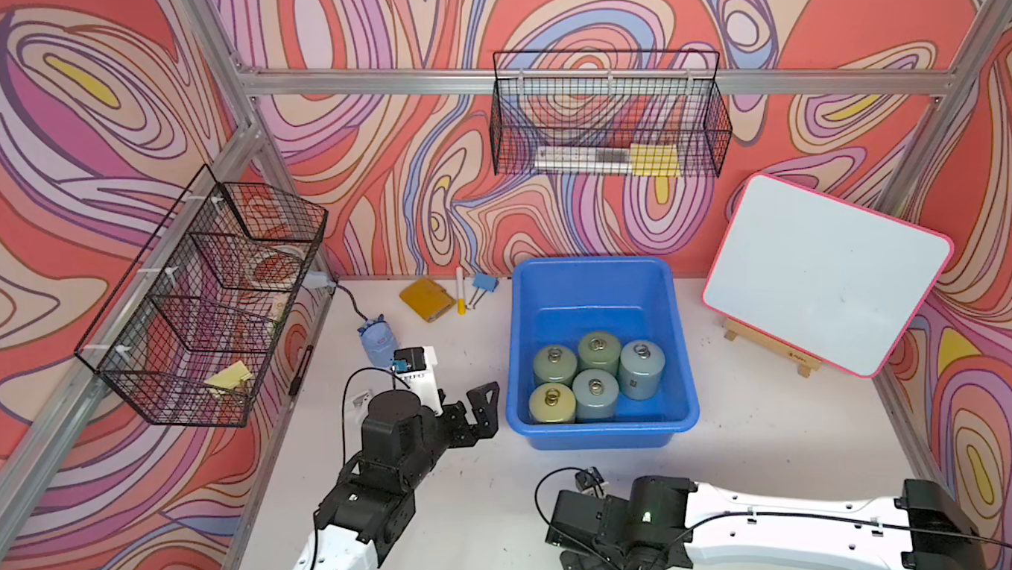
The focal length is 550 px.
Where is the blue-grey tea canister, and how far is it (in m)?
(595, 392), 0.927 m
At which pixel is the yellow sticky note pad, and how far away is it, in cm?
(429, 301), 117.5 cm
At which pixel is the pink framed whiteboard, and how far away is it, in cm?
(843, 296), 97.0 cm
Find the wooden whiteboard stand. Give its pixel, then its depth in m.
(733, 330), 1.080 m
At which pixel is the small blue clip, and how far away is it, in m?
(483, 282), 1.214 m
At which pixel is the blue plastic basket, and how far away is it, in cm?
(554, 301), 114.8 cm
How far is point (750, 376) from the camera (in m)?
1.05
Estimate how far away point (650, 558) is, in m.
0.50
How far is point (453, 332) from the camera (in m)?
1.16
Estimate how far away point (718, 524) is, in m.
0.48
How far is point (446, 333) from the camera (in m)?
1.15
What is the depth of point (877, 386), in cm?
105.3
